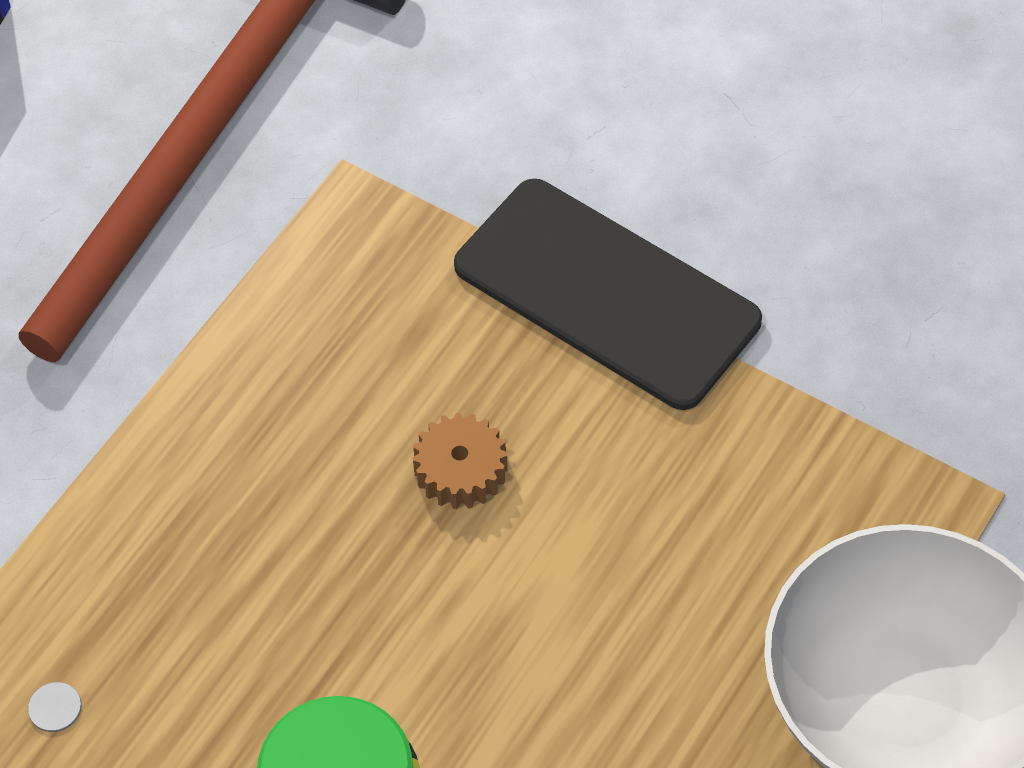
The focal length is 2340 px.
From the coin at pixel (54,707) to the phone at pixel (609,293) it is 35.5 cm.
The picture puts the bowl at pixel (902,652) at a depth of 112.1 cm.
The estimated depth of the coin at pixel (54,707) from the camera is 111.7 cm.
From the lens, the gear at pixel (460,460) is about 116.9 cm away.
